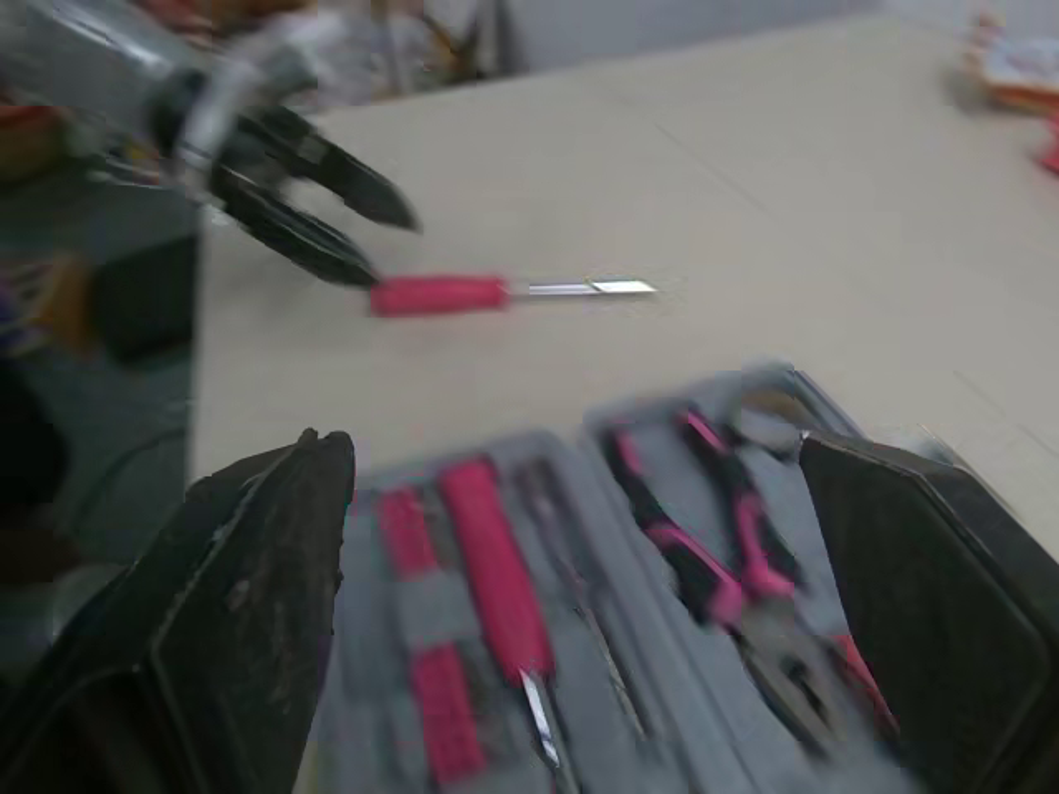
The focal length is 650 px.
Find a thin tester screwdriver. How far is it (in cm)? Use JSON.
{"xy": [502, 588], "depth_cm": 24.4}
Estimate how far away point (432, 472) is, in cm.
30.0
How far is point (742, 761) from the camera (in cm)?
20.4
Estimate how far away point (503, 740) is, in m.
0.216
